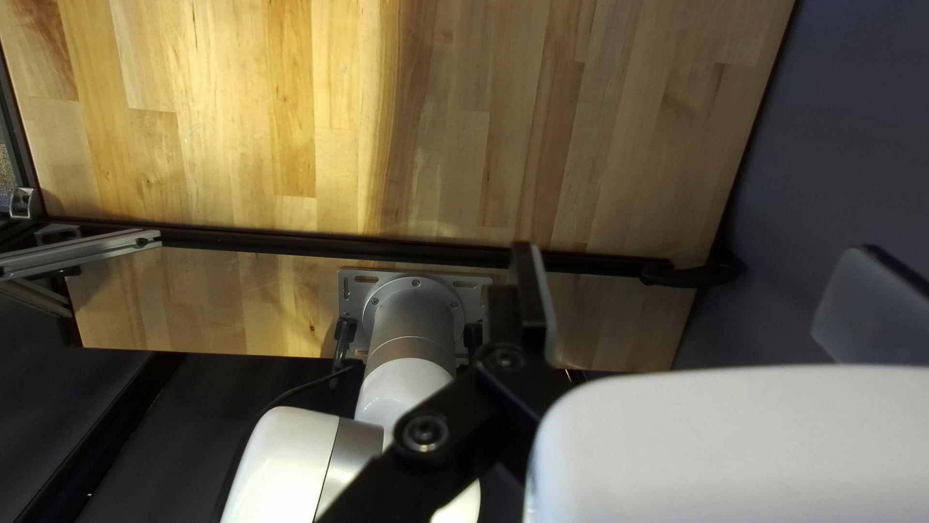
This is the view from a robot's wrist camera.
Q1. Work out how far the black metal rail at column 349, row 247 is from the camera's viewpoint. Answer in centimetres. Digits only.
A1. 58.6

